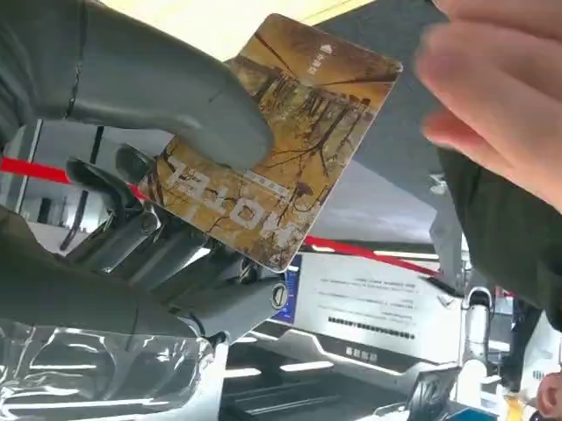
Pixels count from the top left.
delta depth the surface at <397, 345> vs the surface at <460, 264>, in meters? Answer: 4.0
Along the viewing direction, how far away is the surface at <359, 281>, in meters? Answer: 7.5
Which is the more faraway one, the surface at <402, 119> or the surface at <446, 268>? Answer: surface at <446, 268>
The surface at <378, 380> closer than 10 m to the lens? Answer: yes
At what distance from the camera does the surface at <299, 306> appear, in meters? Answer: 7.9
